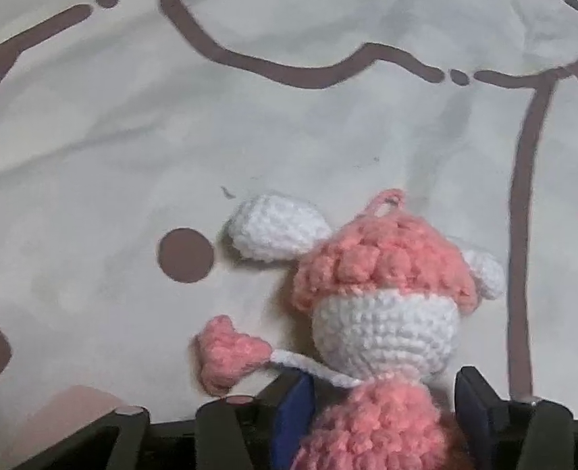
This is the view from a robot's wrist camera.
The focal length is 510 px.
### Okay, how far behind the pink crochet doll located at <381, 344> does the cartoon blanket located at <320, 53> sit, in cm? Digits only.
10.2

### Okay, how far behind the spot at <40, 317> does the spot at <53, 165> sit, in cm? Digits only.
2.7

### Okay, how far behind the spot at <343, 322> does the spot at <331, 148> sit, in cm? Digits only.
6.9

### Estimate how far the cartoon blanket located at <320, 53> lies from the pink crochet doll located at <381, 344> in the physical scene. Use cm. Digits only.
15.6

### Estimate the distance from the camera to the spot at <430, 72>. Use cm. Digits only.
24.7

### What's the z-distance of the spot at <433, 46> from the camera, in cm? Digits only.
26.1

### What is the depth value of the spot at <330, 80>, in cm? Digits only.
22.5

